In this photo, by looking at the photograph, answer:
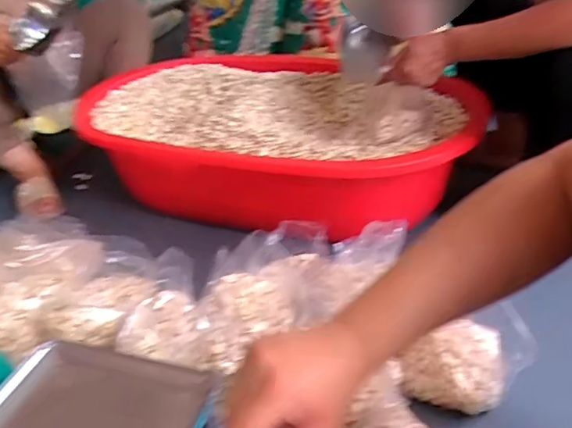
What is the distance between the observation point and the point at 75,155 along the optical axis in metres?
1.546

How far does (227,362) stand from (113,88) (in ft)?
3.176

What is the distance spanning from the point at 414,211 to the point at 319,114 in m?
0.351

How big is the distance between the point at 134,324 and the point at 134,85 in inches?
33.86

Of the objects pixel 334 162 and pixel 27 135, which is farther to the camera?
pixel 27 135

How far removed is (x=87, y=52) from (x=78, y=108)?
6.28 inches

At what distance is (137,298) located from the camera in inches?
33.36

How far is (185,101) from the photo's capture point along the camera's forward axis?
1.364 meters

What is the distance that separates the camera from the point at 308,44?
6.071 ft

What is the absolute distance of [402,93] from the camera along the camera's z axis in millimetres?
1080

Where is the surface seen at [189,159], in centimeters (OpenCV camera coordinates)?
(-19.4, -10.9, 102.7)

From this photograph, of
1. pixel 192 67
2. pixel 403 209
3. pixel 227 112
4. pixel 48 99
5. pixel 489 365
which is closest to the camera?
pixel 489 365

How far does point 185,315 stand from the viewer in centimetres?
76.4

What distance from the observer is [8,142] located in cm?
124.3

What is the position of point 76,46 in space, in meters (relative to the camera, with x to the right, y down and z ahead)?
(-0.494, -0.395, 1.204)

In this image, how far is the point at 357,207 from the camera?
1.011 m

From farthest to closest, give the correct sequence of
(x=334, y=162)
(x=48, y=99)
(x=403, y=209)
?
(x=48, y=99), (x=403, y=209), (x=334, y=162)

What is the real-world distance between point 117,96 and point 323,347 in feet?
3.919

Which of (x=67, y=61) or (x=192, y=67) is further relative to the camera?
(x=192, y=67)

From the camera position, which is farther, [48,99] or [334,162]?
[48,99]

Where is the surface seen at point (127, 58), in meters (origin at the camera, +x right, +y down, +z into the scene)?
(-0.453, -0.446, 1.462)

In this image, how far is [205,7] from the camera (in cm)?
170.2

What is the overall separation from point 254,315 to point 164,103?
33.03 inches
